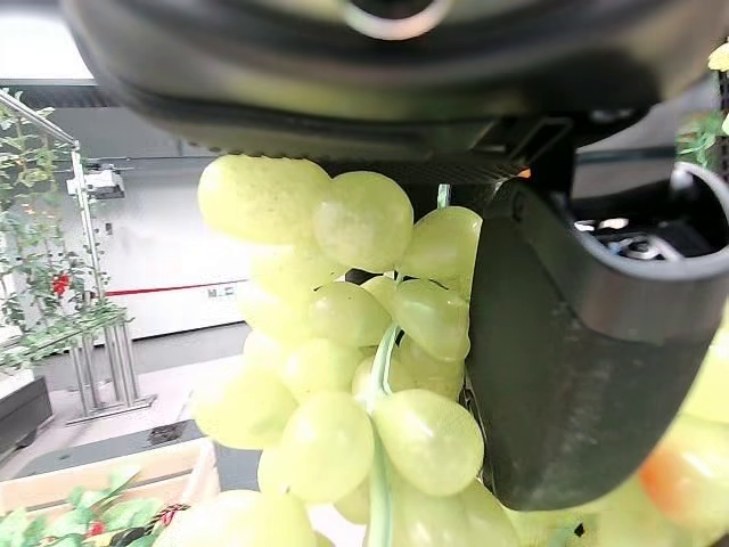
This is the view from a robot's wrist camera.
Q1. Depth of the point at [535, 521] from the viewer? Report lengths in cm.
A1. 8.1 cm.

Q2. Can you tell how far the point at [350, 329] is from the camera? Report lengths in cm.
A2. 9.2 cm.

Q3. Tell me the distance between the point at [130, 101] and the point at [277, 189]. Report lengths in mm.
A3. 28 mm.

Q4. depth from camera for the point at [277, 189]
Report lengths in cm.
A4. 7.3 cm.

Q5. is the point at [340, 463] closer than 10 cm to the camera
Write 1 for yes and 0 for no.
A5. 1

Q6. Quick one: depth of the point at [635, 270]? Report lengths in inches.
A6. 1.8 in.

